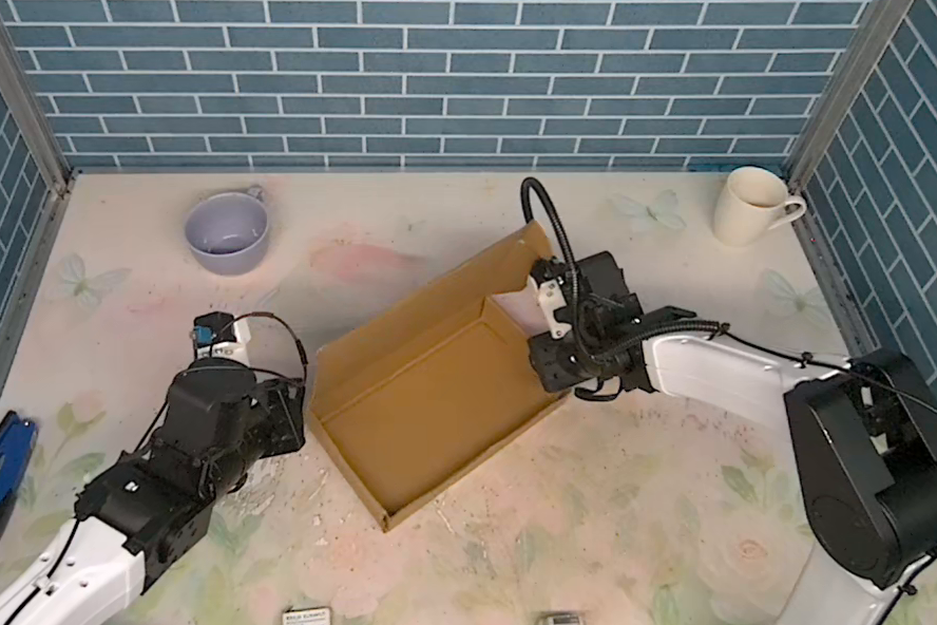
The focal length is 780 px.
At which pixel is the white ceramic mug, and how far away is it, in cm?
(754, 202), 108.4 cm
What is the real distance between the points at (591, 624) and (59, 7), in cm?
100.6
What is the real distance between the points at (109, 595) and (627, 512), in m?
0.587
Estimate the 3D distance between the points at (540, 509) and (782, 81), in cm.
72.9
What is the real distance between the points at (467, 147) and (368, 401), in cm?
47.8
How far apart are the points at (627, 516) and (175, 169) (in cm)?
85.8
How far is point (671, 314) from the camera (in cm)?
73.5
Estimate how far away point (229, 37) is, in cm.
109.1
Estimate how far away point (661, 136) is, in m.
1.237
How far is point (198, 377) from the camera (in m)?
0.624
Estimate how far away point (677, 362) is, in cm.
66.4
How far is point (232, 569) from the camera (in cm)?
85.1
